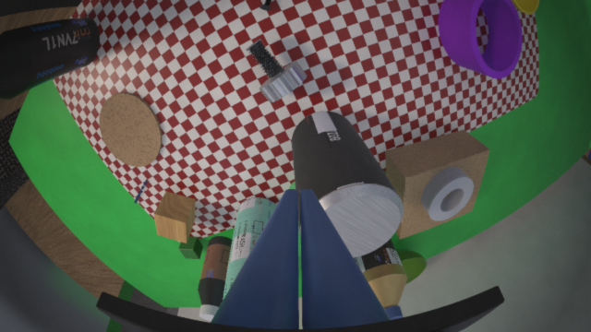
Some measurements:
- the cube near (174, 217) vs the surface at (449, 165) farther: The cube near (174, 217)
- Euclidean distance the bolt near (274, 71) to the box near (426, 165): 0.169 m
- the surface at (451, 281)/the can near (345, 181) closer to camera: The can near (345, 181)
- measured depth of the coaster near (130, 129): 0.199 m
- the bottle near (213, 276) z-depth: 0.245 m
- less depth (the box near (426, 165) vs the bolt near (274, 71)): The bolt
